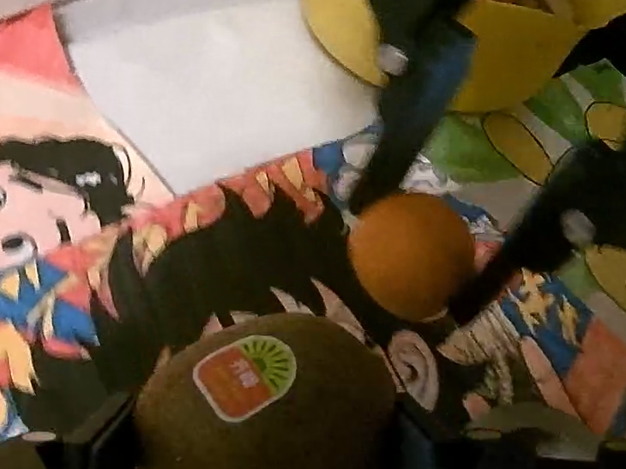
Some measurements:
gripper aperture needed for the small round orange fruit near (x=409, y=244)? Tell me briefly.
Approximately 3.2 cm.
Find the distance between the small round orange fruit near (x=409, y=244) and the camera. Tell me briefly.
Approximately 15.8 cm.
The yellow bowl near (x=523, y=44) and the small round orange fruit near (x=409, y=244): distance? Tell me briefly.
The distance is about 19.9 cm.
